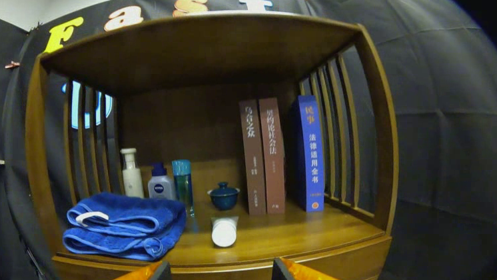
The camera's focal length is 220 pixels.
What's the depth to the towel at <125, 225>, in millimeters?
259 mm
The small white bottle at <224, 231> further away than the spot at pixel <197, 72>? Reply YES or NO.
NO
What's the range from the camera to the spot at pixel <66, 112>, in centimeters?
31.8 cm
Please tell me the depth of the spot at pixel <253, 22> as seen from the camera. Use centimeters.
29.9 cm
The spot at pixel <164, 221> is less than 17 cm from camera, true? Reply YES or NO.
NO
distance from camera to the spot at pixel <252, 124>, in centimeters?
45.5 cm
